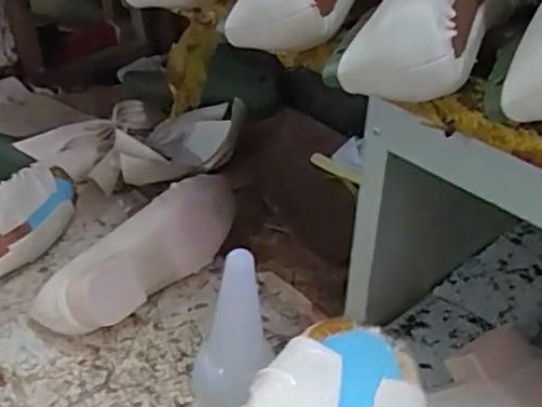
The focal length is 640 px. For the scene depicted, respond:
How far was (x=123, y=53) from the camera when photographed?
1041mm

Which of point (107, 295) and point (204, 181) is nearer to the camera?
point (107, 295)

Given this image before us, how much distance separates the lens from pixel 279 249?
70.0cm

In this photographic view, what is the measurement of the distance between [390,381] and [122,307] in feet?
1.071

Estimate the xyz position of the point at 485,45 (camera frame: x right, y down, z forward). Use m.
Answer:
(0.121, -0.089, 0.358)

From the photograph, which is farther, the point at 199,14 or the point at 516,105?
the point at 199,14

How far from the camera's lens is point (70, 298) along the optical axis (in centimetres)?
53.8

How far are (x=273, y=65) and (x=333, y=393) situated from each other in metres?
0.650

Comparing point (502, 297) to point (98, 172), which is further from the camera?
point (98, 172)

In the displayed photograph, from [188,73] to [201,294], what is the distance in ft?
0.691

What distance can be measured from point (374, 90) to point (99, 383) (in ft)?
1.153

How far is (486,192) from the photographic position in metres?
0.411

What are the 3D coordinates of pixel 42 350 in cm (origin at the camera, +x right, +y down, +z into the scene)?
(-19.7, 12.6, 56.8)

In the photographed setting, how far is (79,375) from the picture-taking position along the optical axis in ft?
1.805

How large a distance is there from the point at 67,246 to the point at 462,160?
44.0cm

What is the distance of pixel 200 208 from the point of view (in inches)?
25.68

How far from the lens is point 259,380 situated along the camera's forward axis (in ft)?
0.918

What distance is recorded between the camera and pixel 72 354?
0.566 meters

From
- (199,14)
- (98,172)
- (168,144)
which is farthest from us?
(168,144)

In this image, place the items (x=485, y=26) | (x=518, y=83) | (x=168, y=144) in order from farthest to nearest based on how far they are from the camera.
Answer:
(x=168, y=144) > (x=485, y=26) > (x=518, y=83)

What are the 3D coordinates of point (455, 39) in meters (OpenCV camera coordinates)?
(0.090, -0.080, 0.309)

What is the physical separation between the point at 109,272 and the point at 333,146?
14.14 inches

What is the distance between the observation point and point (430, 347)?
570 mm
